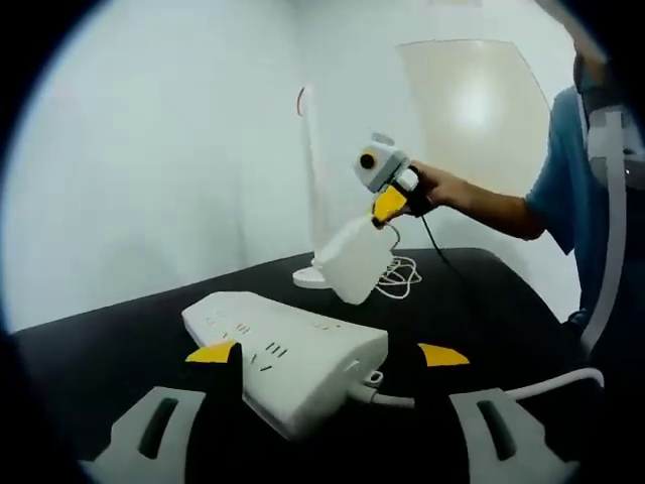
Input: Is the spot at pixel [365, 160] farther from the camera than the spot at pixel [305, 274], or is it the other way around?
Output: spot at pixel [305, 274]
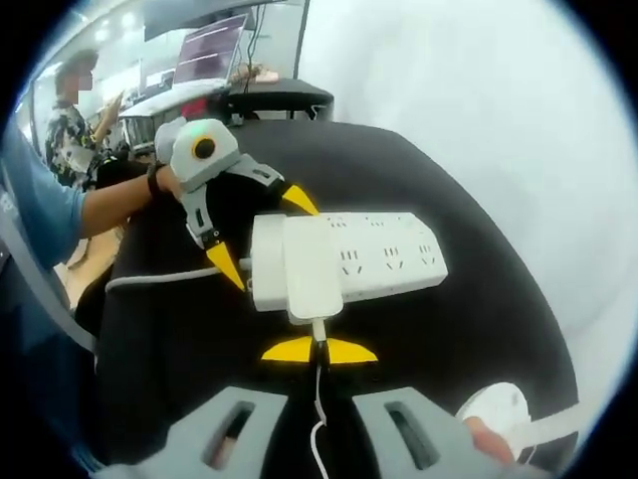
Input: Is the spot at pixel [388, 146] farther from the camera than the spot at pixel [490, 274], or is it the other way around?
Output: spot at pixel [388, 146]
